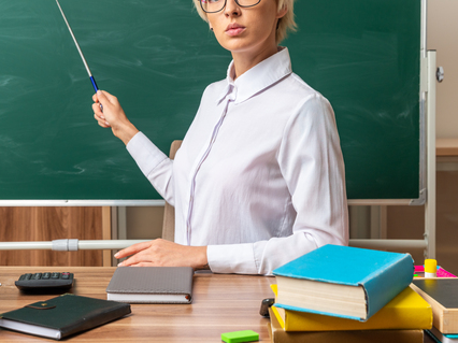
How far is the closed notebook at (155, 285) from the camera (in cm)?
99.3
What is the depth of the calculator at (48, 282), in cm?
105.4
